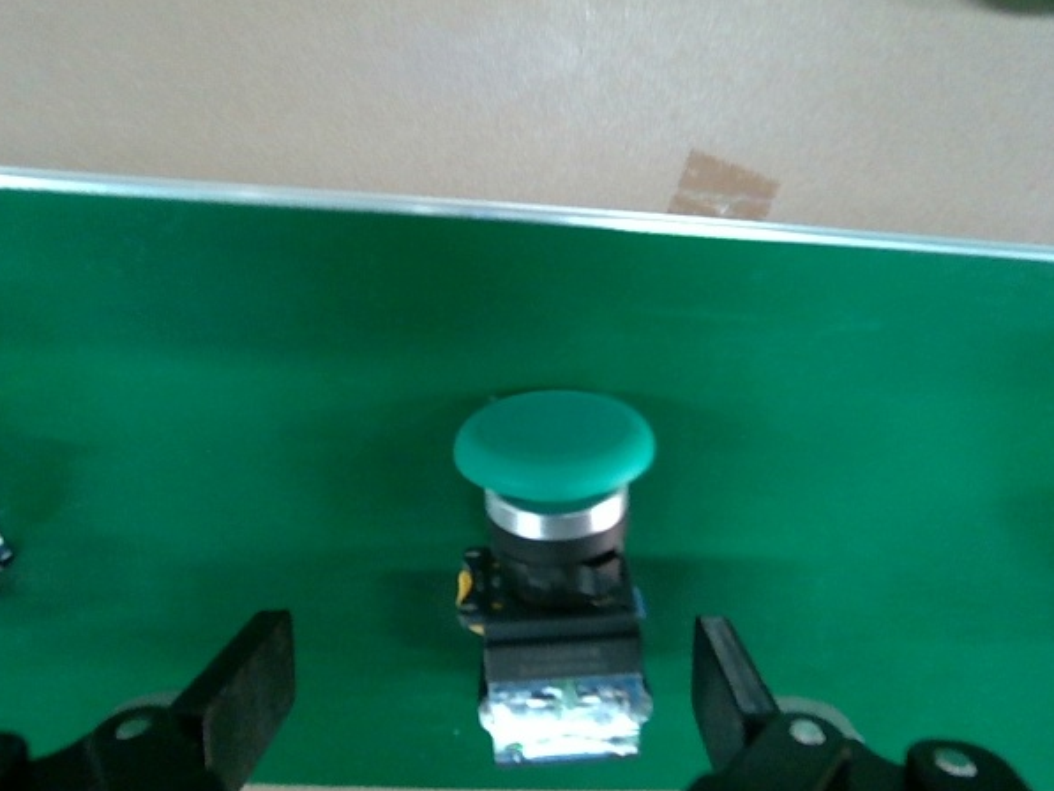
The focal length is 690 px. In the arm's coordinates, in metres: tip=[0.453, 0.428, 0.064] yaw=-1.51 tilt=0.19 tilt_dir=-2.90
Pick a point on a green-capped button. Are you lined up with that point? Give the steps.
Green-capped button: pixel (551, 578)
Going straight down, the gripper lands at: (499, 632)
Error right in the image ≈ 0.012 m
Error up in the image ≈ 0.025 m
Image right, in the arm's axes = (cos(yaw), sin(yaw)) = (cos(-1.51), sin(-1.51)) = (0.061, -0.998)
Image up, in the arm's axes = (-sin(yaw), cos(yaw)) = (0.998, 0.061)
Move = error right × image right + error up × image up = 0.012 × (0.061, -0.998) + 0.025 × (0.998, 0.061) = (0.026, -0.010) m
Target = tip + move = (0.453, 0.428) + (0.026, -0.010) = (0.479, 0.418) m
Length of the move = √(0.026² + (-0.010)²) = 0.028 m
Lined up (within 0.02 m)? 0.028 ≥ 0.02, so no
